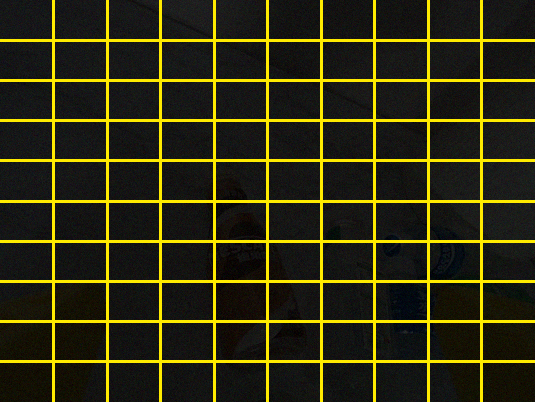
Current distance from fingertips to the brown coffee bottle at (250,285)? I'd put it at 11.6 cm.
